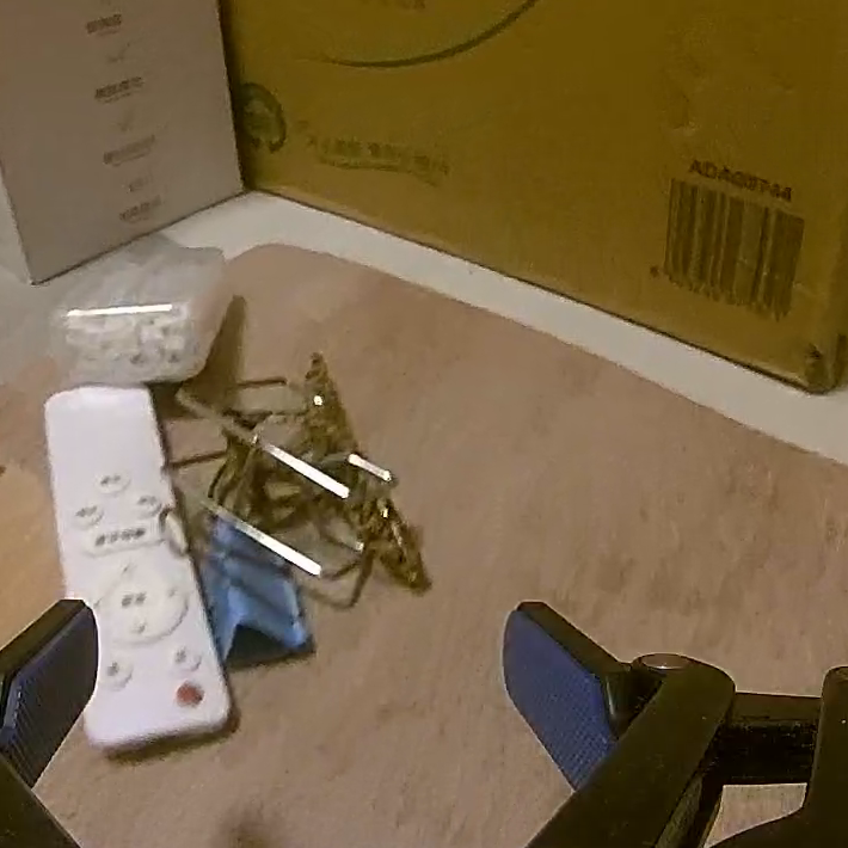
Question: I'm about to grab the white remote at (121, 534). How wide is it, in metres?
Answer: about 0.037 m

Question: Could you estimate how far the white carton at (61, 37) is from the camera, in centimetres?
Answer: about 37.7 cm

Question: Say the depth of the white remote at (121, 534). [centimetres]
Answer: about 26.9 cm

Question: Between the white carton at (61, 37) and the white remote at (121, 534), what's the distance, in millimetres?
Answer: about 241 mm

